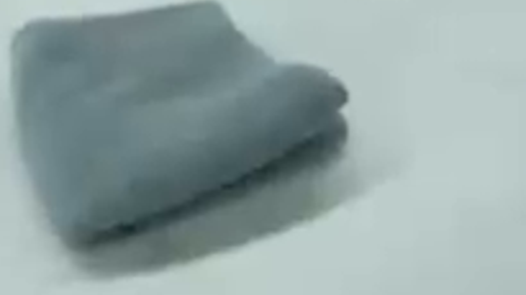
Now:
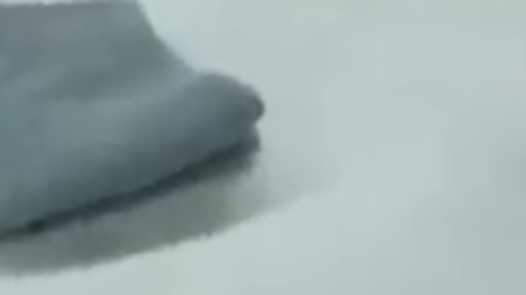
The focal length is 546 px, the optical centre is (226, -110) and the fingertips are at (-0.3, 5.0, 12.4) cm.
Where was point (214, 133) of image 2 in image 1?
[296, 124]
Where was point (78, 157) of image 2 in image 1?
[160, 157]
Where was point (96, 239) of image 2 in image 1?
[186, 238]
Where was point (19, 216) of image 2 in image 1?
[106, 219]
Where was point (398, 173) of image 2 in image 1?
[484, 150]
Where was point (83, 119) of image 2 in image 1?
[165, 119]
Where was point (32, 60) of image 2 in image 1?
[113, 67]
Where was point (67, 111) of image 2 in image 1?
[150, 113]
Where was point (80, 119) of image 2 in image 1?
[163, 120]
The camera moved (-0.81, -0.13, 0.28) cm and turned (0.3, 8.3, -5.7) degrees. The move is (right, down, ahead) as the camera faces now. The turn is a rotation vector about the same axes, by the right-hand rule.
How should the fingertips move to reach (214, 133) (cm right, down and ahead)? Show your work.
Match in image 1: (296, 124)
Lens distortion: too large to triangulate
Depth ~ 28.1 cm
Right of the camera ~ -0.6 cm
Down from the camera ~ 13.5 cm
Offset = (right, down, depth) - fingertips = (-0.6, 13.5, 28.1) - (-0.3, 5.0, 12.4) = (-0.3, 8.5, 15.7) cm
Would the fingertips close on that exact spot? no
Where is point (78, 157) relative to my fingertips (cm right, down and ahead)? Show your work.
Match in image 1: (160, 157)
Lens distortion: too large to triangulate
Depth ~ 26.3 cm
Right of the camera ~ -8.0 cm
Down from the camera ~ 14.5 cm
Offset = (right, down, depth) - fingertips = (-8.0, 14.5, 26.3) - (-0.3, 5.0, 12.4) = (-7.7, 9.5, 13.9) cm
Would the fingertips close on that exact spot? no
